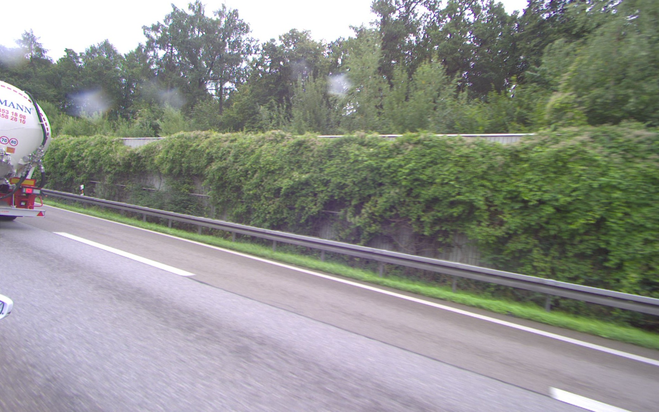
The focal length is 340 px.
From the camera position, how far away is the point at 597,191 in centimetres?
790

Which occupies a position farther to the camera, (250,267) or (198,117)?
(198,117)

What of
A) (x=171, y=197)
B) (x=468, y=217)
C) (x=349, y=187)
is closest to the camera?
(x=468, y=217)

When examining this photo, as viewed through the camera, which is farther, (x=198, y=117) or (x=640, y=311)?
(x=198, y=117)

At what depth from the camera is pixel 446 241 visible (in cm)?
1015

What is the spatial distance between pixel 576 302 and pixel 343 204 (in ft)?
24.0

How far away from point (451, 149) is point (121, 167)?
61.0ft

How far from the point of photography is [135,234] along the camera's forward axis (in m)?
11.8

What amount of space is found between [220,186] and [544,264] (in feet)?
41.5

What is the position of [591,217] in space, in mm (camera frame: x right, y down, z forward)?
(6111, 41, 7959)

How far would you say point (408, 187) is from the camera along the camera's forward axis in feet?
34.5

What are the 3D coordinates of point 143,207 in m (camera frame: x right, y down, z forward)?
(-8.40, -0.32, 15.19)

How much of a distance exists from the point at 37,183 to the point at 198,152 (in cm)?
726

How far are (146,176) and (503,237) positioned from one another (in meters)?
18.4

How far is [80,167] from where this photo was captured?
880 inches

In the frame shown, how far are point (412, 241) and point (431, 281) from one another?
1.33 metres

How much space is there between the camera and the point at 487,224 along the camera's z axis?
365 inches

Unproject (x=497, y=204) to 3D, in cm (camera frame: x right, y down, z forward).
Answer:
(453, -28, 919)

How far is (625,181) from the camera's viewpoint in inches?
304

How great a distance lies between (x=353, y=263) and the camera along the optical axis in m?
11.9

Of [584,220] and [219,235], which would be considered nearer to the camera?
[584,220]

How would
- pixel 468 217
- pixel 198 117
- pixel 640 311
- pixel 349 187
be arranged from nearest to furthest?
pixel 640 311, pixel 468 217, pixel 349 187, pixel 198 117

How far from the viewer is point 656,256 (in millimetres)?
7603
